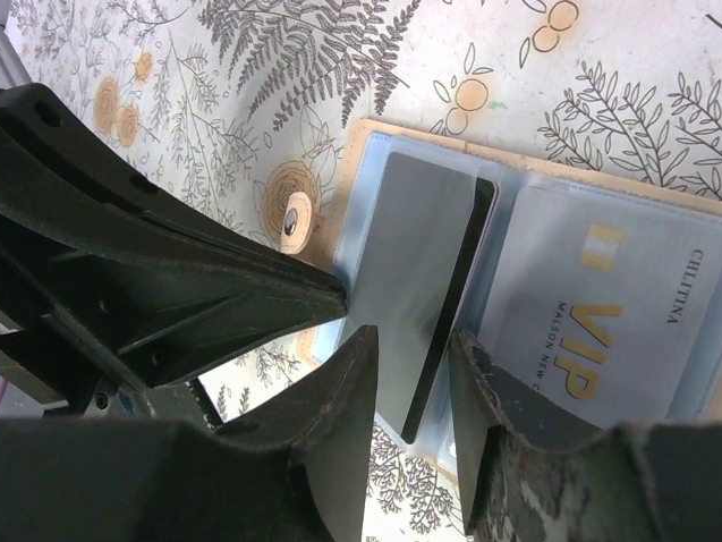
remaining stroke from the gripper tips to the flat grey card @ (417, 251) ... 3.5 centimetres
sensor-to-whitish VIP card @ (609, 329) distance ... 12.8 centimetres
